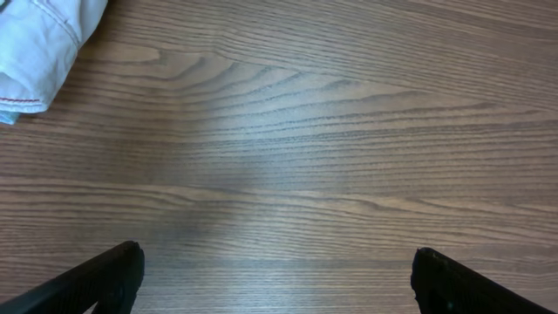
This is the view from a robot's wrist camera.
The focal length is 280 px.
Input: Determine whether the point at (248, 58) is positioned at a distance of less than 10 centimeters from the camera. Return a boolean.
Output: False
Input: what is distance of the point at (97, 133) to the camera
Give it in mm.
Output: 246 millimeters
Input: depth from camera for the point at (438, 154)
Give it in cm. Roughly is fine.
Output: 32 centimeters
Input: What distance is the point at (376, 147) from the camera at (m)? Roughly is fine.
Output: 0.31 meters
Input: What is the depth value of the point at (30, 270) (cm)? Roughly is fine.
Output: 24 centimeters
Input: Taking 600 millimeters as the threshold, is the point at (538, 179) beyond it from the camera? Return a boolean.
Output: False
